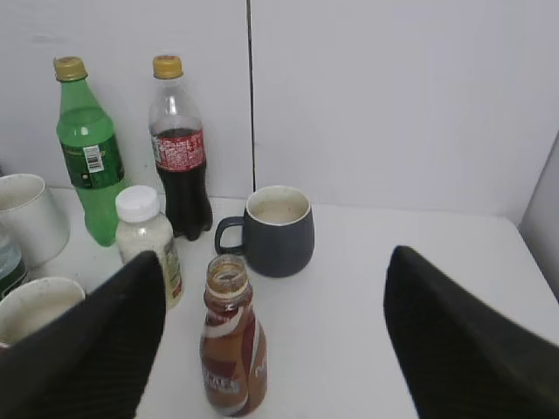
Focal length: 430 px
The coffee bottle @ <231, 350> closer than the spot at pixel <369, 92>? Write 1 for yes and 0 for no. 1
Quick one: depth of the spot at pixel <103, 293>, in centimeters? 9.2 centimeters
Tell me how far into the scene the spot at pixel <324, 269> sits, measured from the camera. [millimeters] 515 millimeters
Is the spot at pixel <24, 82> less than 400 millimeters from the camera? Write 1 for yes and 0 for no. 0
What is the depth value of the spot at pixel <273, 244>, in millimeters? 471 millimeters
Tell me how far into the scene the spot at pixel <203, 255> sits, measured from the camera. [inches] 21.1 inches
